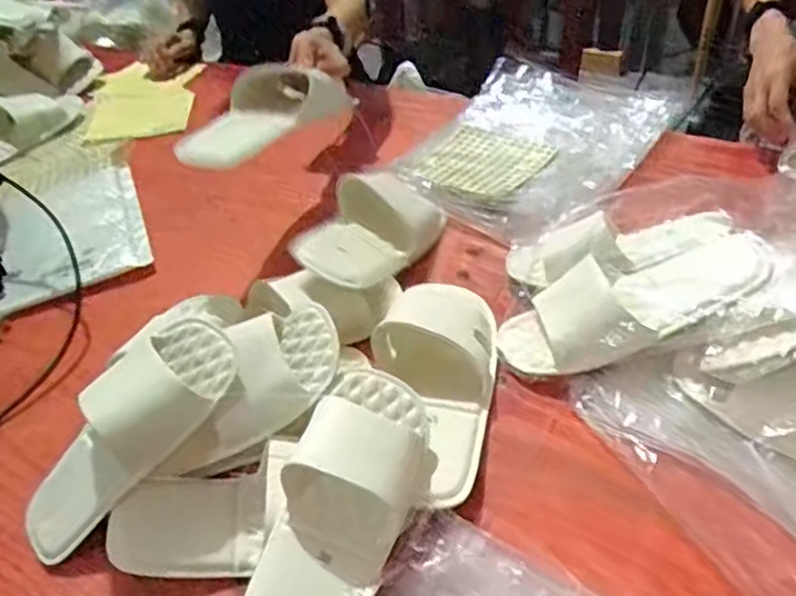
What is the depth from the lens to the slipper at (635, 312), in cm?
66.3
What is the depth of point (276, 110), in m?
0.80
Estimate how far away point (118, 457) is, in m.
0.54
